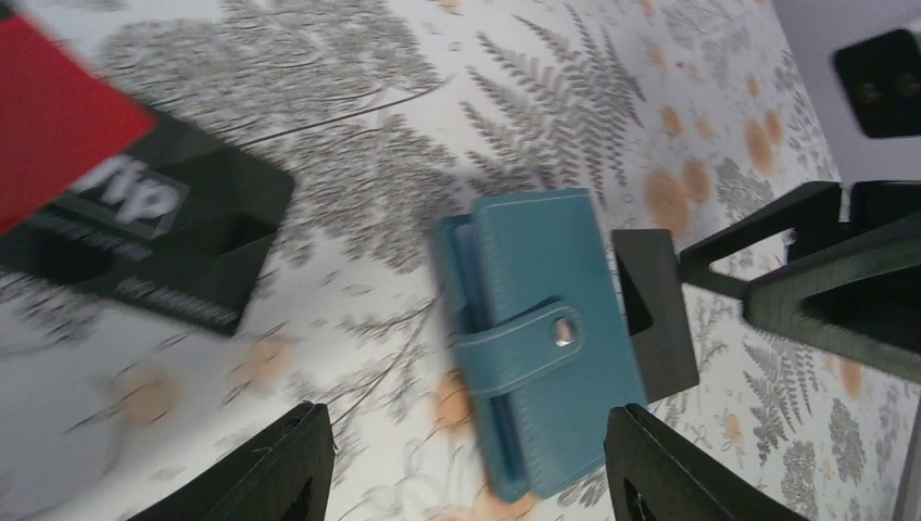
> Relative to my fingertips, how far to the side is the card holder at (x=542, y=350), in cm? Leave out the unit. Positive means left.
-2.5
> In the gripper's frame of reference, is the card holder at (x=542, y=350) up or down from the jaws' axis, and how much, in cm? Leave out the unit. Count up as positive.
-2.5
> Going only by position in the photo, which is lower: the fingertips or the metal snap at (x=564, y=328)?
the fingertips
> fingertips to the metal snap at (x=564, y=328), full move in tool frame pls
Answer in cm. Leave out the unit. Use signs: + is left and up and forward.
-3.4, -2.2, 7.1
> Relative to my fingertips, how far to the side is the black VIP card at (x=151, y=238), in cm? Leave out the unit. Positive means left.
8.4
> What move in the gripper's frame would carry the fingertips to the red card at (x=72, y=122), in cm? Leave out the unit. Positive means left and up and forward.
10.0, 5.3, 4.7
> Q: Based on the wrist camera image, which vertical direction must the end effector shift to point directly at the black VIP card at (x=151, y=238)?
up
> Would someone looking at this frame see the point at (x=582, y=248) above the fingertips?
yes
